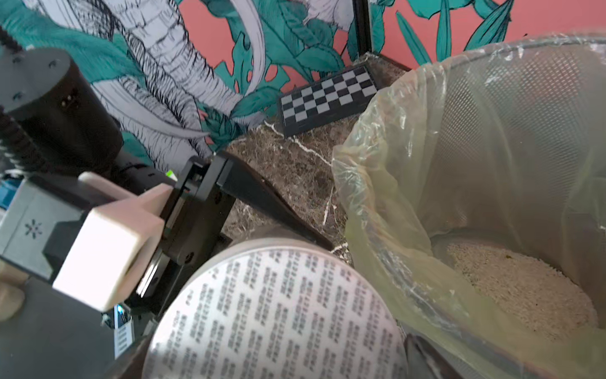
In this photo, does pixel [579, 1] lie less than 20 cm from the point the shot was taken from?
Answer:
no
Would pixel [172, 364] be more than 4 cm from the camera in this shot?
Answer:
yes
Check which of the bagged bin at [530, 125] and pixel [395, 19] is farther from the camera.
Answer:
pixel [395, 19]
